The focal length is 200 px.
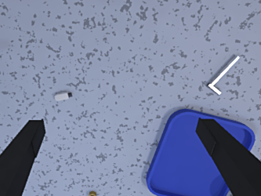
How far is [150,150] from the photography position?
0.439 metres

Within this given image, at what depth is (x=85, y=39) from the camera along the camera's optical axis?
0.341 meters

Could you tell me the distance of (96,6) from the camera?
0.323m

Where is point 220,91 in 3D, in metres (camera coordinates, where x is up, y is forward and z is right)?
(0.015, 0.400, 0.169)

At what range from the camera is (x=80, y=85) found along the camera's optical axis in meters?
0.371

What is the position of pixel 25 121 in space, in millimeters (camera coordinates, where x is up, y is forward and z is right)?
(-48, 386, -216)

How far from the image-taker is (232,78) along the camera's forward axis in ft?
1.306

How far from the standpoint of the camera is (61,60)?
349 mm

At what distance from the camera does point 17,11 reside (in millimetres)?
310

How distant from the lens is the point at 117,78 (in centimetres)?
37.4

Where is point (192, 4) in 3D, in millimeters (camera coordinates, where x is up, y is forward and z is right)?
(162, 340, 105)

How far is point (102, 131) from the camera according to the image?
1.350 feet
